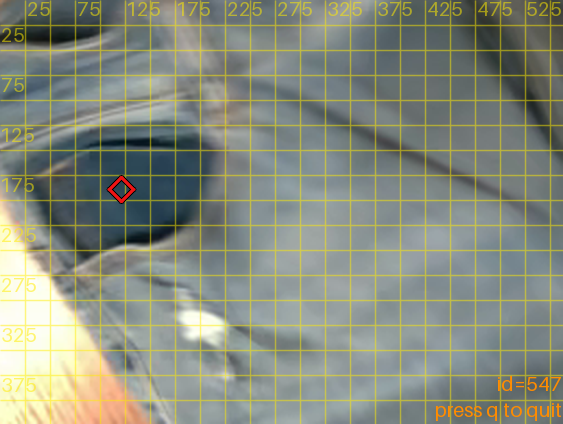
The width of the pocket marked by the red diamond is 5cm.
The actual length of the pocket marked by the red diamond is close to 7cm.
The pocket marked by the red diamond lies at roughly 29cm from the camera.
